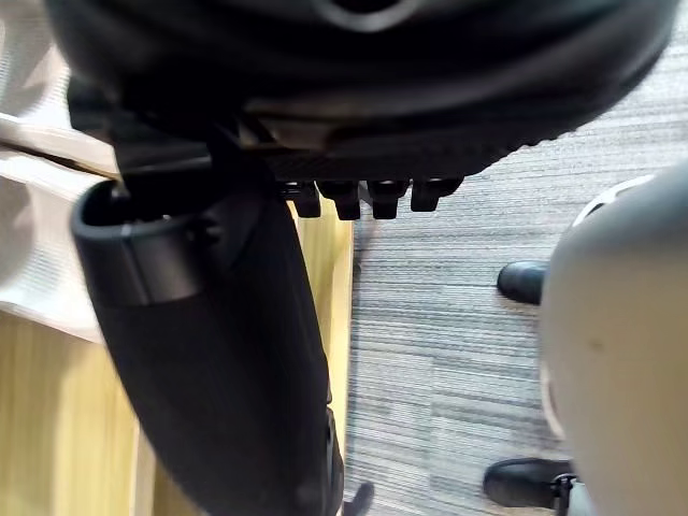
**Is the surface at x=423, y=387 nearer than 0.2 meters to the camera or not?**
No

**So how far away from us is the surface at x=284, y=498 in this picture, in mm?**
69

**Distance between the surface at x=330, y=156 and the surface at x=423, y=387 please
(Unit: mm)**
558

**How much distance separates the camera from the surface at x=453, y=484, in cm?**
52.2

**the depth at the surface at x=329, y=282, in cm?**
50.6

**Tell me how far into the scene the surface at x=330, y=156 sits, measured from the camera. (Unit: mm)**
60

